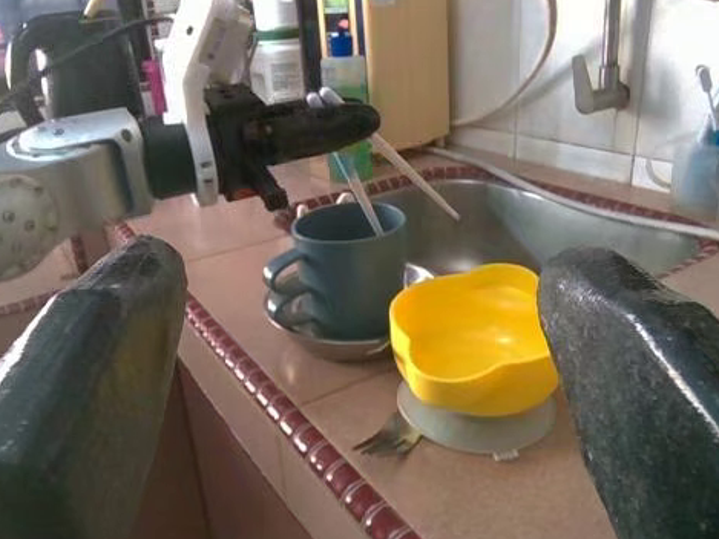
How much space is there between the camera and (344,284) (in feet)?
1.429

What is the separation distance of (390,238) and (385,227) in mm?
47

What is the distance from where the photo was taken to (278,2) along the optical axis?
107.3 cm

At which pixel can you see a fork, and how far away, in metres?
(388, 441), 0.375 metres

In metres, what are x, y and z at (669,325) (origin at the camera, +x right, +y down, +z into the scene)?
(0.035, 0.006, 0.073)

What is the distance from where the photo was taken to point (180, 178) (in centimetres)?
32.8

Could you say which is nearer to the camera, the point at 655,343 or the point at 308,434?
the point at 655,343

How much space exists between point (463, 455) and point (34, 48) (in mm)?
813

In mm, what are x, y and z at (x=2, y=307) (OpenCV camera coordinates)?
(-483, 51, 807)

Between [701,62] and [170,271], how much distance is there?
74.6 cm

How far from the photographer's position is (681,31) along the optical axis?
68.6 cm

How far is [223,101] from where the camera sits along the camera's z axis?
0.320 m

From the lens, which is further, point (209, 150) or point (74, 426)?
point (209, 150)

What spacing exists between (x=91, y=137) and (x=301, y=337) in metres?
0.206

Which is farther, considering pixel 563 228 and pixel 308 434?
pixel 563 228

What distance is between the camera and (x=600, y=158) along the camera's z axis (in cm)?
81.7

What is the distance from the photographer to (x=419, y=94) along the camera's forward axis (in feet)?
3.086

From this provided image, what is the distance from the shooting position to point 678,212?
0.682 m
